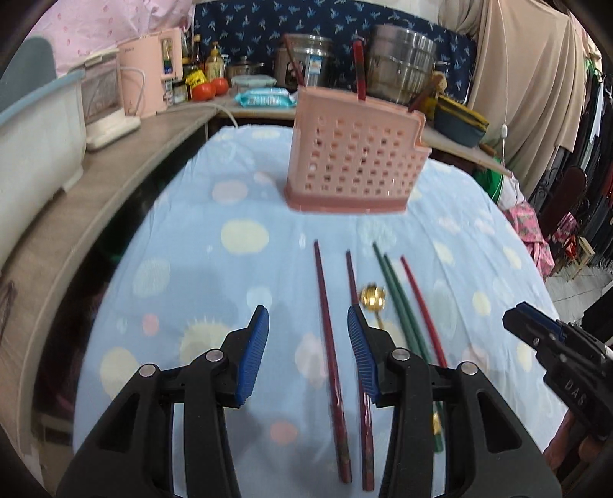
range to the surface at (177, 331) (inches): 6.6
range to the surface at (308, 434) (inches): 5.2
range to the surface at (289, 66) (inches): 26.6
range to the surface at (495, 261) (inches): 11.4
range to the surface at (279, 435) (inches): 5.1
range to the surface at (278, 349) (inches): 6.9
the surface at (303, 354) depth (from camera) (inches): 6.9
distance the surface at (177, 331) to the surface at (303, 354) (inches): 4.2
